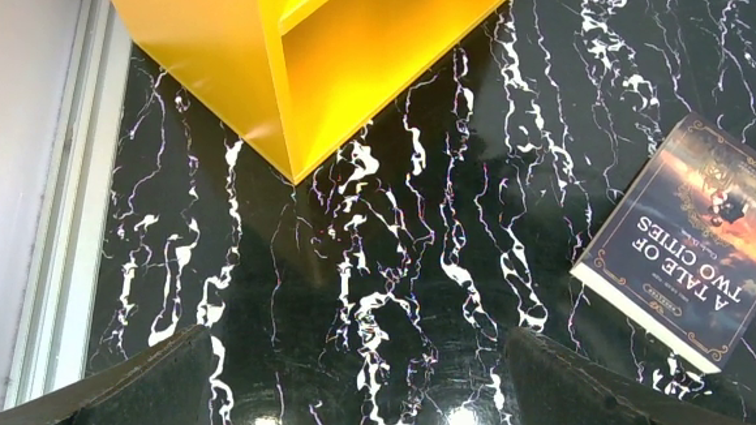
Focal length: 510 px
Operator: Find the left/right offset of the dark book relative to the tips of the gripper. In mm, please. Tell me briefly.
Robot: It comes to 282 mm to the right.
Operator: how far do the fingers have to go forward to get to the dark book
In mm, please. Tell me briefly.
Robot: 221 mm ahead.
